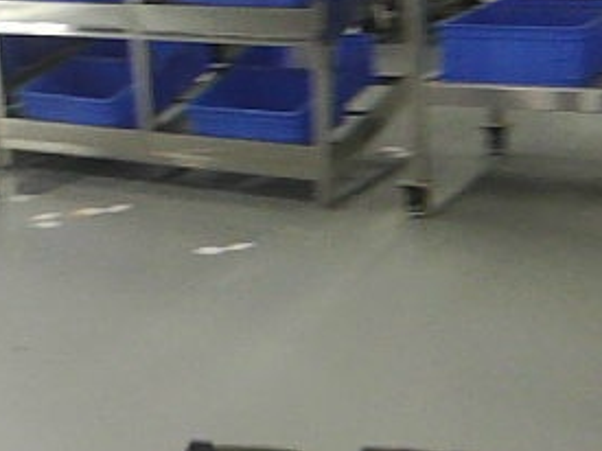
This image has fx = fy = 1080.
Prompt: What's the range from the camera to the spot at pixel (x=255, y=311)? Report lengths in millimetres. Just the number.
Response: 2381

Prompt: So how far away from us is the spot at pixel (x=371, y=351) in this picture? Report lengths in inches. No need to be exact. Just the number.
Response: 86

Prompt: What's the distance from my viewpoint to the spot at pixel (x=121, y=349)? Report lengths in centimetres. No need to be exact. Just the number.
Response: 226

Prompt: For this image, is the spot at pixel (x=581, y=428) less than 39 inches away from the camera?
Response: no

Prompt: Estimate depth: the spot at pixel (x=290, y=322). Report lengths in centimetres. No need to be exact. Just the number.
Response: 232

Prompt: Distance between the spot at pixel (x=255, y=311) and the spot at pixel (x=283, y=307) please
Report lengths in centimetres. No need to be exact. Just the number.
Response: 6

